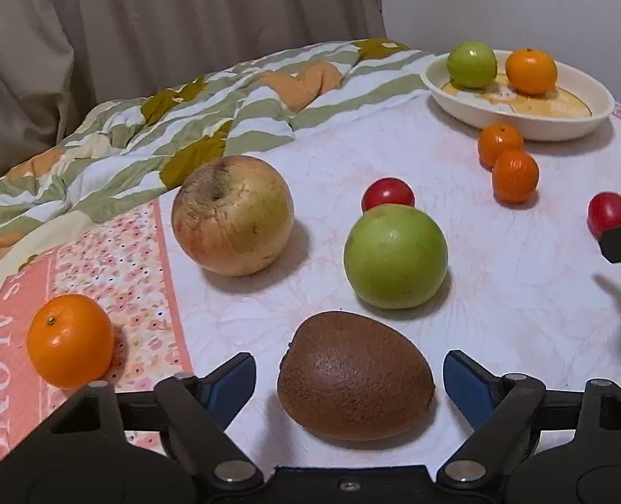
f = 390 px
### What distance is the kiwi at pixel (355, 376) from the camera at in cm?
Approximately 13.8 cm.

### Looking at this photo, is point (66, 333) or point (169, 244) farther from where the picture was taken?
Point (169, 244).

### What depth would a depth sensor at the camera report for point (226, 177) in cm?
Approximately 21.2 cm.

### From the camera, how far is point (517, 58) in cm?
Approximately 33.0 cm.

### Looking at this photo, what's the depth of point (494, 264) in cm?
Approximately 20.7 cm.

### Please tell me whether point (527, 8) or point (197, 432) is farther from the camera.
Point (527, 8).

